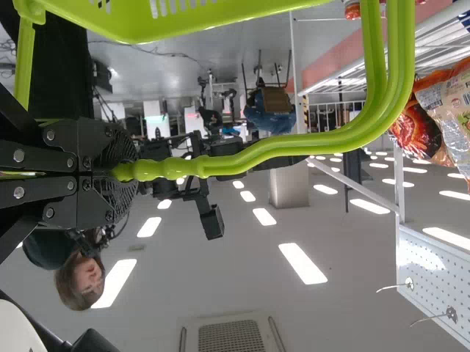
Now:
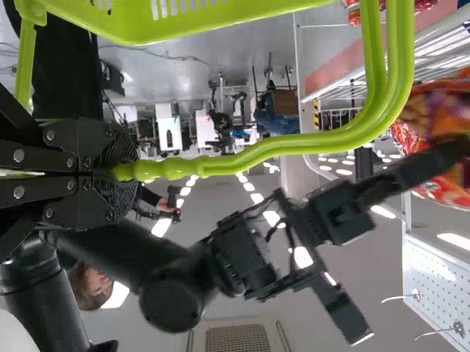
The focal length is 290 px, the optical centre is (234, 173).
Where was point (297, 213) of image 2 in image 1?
moved
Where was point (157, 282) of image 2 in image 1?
moved
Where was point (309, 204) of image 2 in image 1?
moved
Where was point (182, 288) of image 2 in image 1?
moved
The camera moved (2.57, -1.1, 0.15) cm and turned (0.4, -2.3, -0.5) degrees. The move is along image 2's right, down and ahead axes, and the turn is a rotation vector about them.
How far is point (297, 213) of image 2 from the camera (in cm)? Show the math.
Same point in image 1: it moved, so can't triangulate
Depth ≈ 28.8 cm
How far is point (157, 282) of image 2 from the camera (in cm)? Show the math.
Same point in image 1: it moved, so can't triangulate
Depth ≈ 29.3 cm
